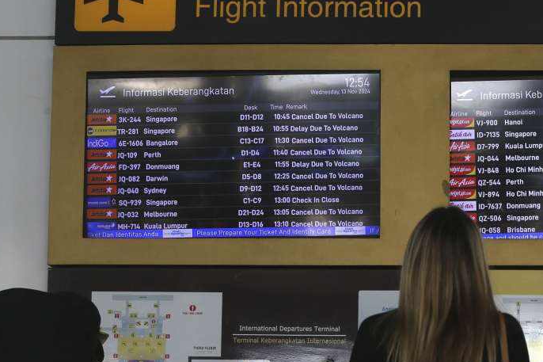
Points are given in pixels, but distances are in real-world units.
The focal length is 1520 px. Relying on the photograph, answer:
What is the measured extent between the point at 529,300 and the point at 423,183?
73 centimetres

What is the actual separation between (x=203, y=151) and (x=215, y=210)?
293 mm

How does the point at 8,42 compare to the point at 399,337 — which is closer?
the point at 399,337

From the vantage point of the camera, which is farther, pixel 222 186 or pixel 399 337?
pixel 222 186

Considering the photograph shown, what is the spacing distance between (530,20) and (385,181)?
1.04 metres

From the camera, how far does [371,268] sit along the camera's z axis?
23.4ft

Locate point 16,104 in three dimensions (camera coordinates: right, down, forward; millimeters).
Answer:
(-1282, -382, 7622)

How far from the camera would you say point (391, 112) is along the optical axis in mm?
7140

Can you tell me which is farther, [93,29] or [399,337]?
[93,29]

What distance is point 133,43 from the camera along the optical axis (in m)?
7.43

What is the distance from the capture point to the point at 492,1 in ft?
23.7

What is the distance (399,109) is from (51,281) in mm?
1857

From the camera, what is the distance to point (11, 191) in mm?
7579

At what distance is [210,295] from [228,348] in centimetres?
26

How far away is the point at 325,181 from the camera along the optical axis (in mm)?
7144

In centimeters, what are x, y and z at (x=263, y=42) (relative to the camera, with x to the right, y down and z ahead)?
(-4, -67, 734)

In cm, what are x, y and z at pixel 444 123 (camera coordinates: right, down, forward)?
(81, -27, 712)

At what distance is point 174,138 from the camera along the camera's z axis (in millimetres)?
7285

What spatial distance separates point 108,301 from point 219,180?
31.1 inches

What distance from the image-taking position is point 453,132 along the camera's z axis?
23.6 feet

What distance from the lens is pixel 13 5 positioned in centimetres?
769
